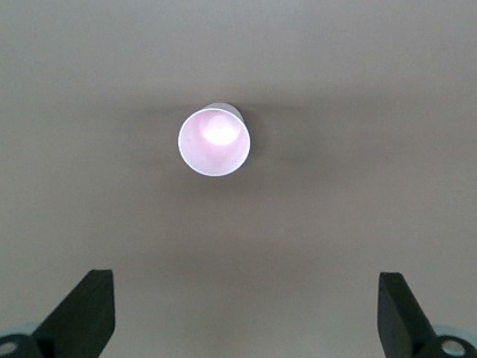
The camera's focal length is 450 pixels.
claw tip to the pink cup distance (centimeters)	40.0
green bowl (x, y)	green bowl not found
